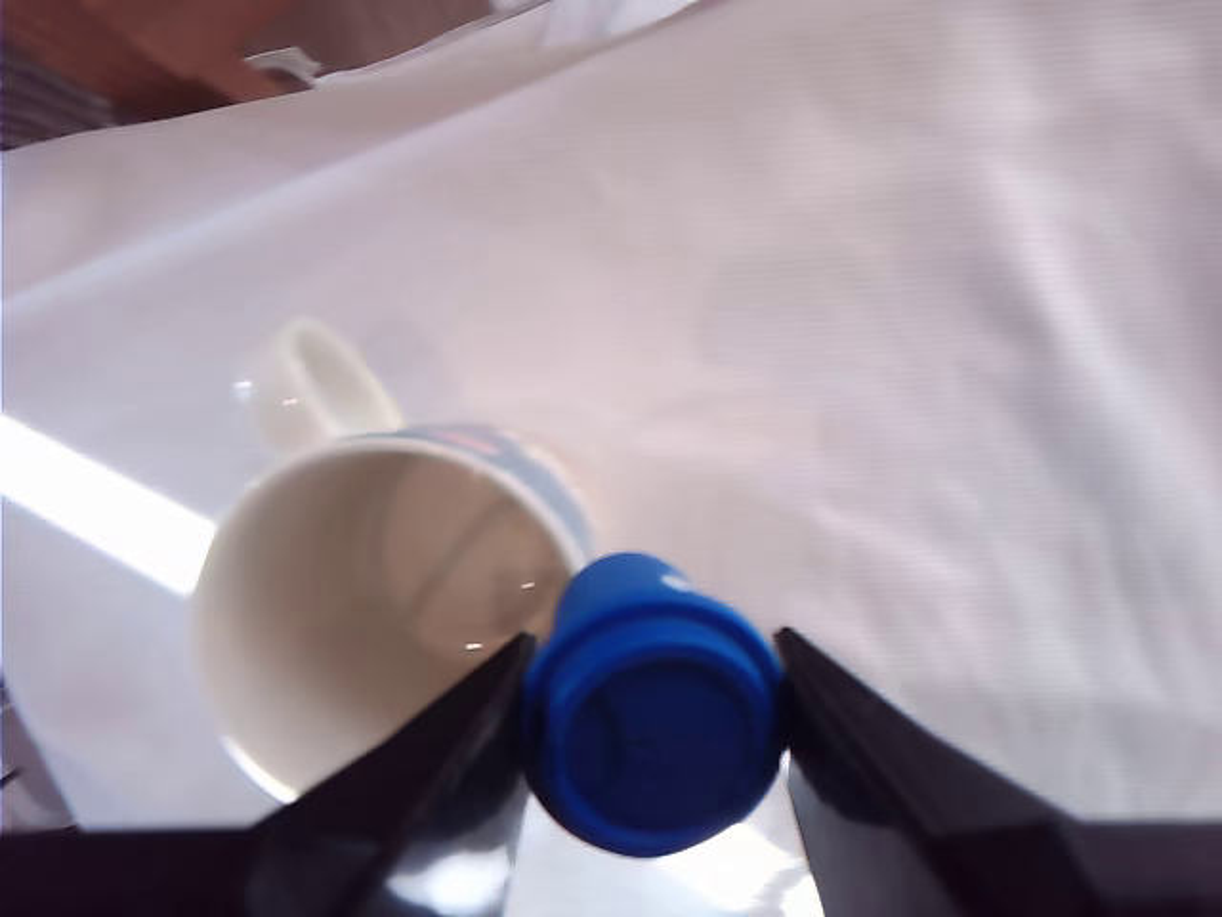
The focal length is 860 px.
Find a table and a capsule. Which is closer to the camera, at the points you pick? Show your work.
Table: pixel (860, 306), depth ≈ 24.0 cm
Capsule: pixel (652, 725), depth ≈ 10.4 cm
Depths: 10.4 < 24.0
Closer: capsule
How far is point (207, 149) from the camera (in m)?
0.237
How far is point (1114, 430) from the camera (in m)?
0.244
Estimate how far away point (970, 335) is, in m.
0.241
